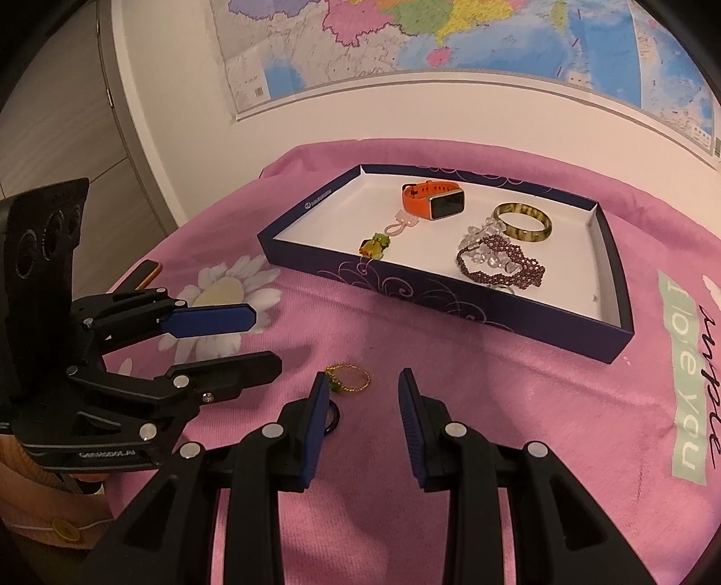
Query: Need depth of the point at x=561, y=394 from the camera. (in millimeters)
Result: Roughly 120 mm.
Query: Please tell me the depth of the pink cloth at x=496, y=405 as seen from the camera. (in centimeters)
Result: The pink cloth at x=496, y=405 sits about 13 cm away.
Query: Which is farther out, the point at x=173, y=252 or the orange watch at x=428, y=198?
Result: Looks like the point at x=173, y=252.
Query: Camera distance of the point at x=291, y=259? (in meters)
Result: That's 0.23 m.
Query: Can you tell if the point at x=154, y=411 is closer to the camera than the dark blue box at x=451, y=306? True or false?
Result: true
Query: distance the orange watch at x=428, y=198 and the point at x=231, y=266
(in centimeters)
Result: 21 cm or so.
